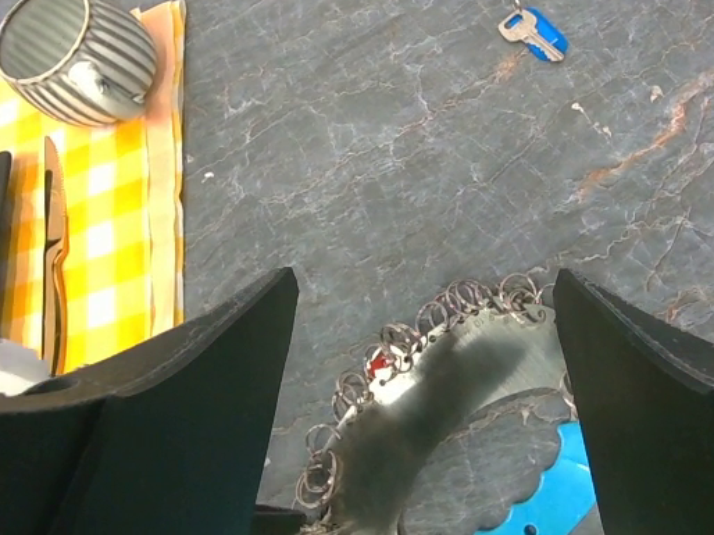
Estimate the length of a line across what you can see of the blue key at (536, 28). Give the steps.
Real span ≈ 2.5 cm
Edges: (526, 45), (545, 15)
Apparent span = √((545 - 526)² + (45 - 15)²) = 36 px
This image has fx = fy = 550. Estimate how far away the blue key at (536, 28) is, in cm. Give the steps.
Depth = focal length · real span / apparent span = 550 · 2.5 / 36 = 38.2 cm
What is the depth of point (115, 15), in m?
0.396
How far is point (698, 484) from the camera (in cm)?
7.1
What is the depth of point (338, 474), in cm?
30.4
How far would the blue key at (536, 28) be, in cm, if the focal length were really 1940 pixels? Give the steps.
Depth = focal length · real span / apparent span = 1940 · 2.5 / 36 = 134.7 cm
